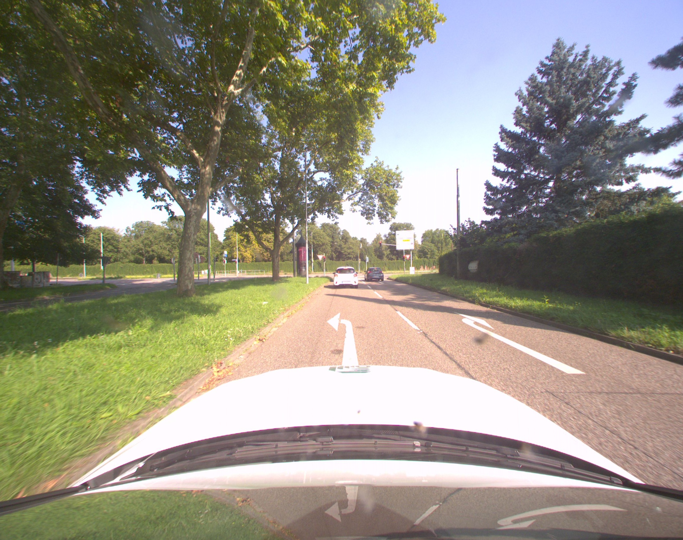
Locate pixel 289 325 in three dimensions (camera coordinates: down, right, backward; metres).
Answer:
(1.46, -1.49, -6.66)

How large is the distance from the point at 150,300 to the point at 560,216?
1959 cm

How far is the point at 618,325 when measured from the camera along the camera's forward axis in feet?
16.9

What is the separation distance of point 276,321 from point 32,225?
2860 centimetres

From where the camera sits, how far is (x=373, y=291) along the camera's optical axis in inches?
593

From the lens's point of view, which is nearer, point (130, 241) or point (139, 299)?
point (139, 299)

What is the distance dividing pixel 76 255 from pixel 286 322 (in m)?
27.8

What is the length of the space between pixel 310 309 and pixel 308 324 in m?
2.44

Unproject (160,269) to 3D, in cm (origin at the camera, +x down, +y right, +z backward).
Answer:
(17, -4661, -6394)

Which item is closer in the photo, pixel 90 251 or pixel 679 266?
pixel 679 266

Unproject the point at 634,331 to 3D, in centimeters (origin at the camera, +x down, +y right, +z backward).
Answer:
(118, 554, -491)

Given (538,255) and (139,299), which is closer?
(139,299)

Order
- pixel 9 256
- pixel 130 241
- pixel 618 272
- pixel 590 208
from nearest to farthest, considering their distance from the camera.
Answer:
pixel 618 272 < pixel 590 208 < pixel 9 256 < pixel 130 241

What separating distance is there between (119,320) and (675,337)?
11031 mm

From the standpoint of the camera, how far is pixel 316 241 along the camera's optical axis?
2640 inches

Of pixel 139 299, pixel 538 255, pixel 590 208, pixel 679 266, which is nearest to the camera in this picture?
pixel 679 266

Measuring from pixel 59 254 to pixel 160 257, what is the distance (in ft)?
184

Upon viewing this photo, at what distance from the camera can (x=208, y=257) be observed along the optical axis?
62.6 ft

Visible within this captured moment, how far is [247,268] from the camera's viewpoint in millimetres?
66372

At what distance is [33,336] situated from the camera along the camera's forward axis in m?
4.78

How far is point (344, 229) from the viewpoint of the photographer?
78.1m

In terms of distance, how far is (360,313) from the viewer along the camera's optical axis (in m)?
8.29

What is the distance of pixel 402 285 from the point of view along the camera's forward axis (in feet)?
64.3
